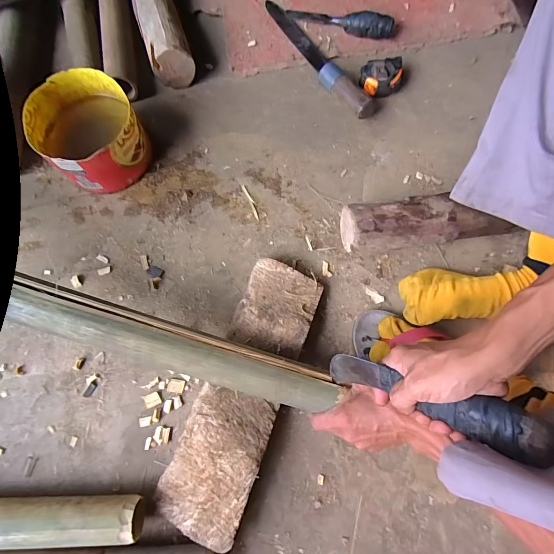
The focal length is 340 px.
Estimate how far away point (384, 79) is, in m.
0.568
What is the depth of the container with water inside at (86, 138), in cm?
53.3
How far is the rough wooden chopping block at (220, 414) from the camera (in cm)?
45.5
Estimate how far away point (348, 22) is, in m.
0.596
